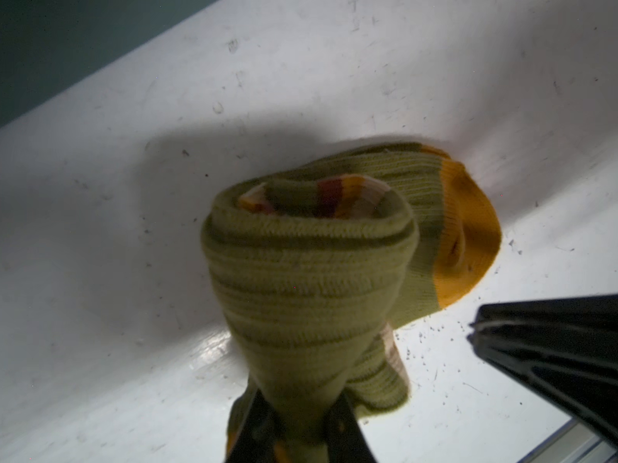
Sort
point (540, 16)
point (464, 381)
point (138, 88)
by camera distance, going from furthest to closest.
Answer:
point (464, 381)
point (540, 16)
point (138, 88)

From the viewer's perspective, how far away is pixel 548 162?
5.76 inches

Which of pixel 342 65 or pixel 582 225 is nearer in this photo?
pixel 342 65

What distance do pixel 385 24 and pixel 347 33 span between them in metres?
0.017

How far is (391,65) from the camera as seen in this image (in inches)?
4.17

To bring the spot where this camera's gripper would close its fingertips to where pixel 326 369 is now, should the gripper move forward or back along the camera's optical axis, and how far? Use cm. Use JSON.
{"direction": "back", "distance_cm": 2.8}

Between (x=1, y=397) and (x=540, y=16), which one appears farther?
(x=540, y=16)

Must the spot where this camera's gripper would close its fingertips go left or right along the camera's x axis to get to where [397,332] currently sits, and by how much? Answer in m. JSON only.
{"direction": "right", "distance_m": 0.052}

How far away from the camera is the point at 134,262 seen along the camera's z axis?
0.093 metres

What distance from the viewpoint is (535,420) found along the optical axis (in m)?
0.196

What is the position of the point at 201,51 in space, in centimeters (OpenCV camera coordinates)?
(-3.7, -5.7, 8.5)

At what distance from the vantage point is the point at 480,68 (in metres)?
0.120

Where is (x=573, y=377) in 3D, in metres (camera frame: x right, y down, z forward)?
(0.076, 0.039, 0.080)

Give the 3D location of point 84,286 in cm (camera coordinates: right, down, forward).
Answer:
(-8.1, 1.8, 9.0)

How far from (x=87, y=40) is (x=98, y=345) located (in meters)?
0.098

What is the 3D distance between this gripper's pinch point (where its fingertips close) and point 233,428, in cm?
3.5

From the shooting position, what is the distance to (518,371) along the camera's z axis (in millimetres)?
88

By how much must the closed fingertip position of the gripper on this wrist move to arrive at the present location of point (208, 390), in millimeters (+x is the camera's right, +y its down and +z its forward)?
(-40, 17, 20)

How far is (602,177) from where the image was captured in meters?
0.162

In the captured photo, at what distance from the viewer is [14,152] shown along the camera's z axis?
76mm

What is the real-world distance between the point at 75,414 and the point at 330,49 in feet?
0.539

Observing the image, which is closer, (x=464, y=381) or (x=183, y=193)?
(x=183, y=193)

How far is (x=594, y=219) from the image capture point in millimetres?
168

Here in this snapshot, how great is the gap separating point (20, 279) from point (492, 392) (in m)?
0.247

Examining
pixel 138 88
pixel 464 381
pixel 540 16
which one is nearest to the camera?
pixel 138 88

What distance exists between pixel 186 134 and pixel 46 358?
0.092 meters
